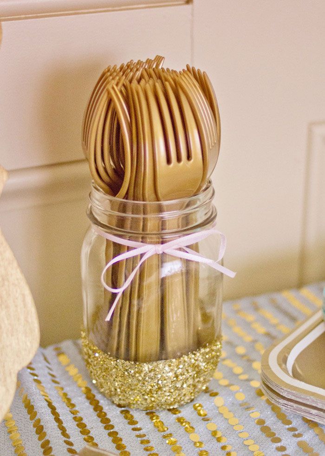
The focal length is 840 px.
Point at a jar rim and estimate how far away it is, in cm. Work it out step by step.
Position in the image: (146, 203)
Endpoints: (92, 191), (212, 192)
Span in the image = √((212 − 92)² + (192 − 191)²) = 120 px
True span ≈ 6.8 cm
Depth = focal length × true span ÷ span in the image = 840 × 6.8 ÷ 120 = 47.6 cm
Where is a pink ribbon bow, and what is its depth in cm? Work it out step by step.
Position in the image: (160, 250)
Endpoints: (105, 267), (224, 244)
Span in the image = √((224 − 105)² + (267 − 244)²) = 121 px
True span ≈ 6.9 cm
Depth = focal length × true span ÷ span in the image = 840 × 6.9 ÷ 121 = 47.9 cm
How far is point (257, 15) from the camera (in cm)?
57.0
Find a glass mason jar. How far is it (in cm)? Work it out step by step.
Position in the image: (153, 299)
Endpoints: (152, 202), (152, 409)
Span in the image = 409 − 202 = 207 px
True span ≈ 12.0 cm
Depth = focal length × true span ÷ span in the image = 840 × 12.0 ÷ 207 = 48.7 cm
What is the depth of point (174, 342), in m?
0.49
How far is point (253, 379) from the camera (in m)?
0.54
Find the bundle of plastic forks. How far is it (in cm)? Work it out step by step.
Position in the image: (147, 167)
Endpoints: (149, 360), (152, 60)
Span in the image = √((152 − 149)² + (360 − 60)²) = 300 px
True span ≈ 16.4 cm
Depth = focal length × true span ÷ span in the image = 840 × 16.4 ÷ 300 = 45.9 cm
